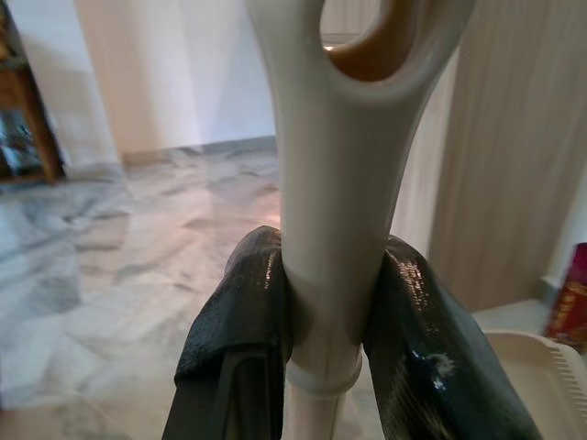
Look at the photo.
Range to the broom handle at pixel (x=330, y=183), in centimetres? It's about 6cm away.
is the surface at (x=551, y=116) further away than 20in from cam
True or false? true
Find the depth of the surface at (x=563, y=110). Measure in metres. The camera is 0.87m from the surface at (x=563, y=110).
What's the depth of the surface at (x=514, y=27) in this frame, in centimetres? Close to 77cm.
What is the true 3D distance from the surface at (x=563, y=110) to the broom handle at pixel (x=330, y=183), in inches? 41in or so.
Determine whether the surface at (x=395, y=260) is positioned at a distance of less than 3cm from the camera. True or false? false
